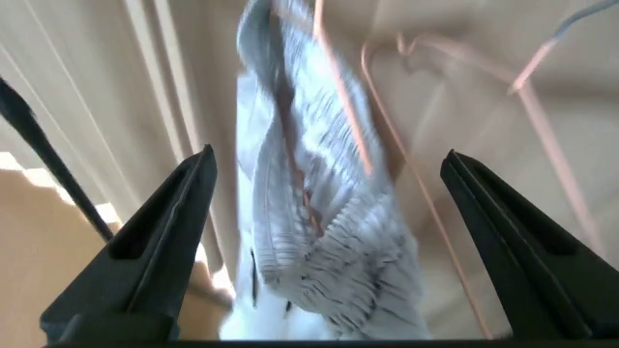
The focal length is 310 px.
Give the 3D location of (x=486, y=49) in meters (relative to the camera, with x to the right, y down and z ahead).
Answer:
(0.200, -0.140, 0.347)

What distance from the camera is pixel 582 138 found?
39.0cm

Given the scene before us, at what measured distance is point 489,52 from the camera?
34.9 cm

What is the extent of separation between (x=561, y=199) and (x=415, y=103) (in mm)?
276

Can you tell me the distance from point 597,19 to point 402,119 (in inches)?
8.45

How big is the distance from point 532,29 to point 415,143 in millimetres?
191

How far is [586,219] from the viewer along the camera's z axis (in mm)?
482

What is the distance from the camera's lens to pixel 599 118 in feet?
1.205

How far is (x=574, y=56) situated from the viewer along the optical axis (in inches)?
13.10

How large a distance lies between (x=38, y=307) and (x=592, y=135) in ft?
4.756

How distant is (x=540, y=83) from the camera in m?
0.363

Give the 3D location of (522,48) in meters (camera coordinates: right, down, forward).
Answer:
(0.238, -0.140, 0.343)

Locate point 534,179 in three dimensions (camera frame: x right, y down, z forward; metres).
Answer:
(0.330, 0.007, 0.453)

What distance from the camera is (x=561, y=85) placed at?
35.7cm

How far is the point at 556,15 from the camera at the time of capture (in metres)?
0.315

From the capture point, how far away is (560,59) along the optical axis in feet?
1.116
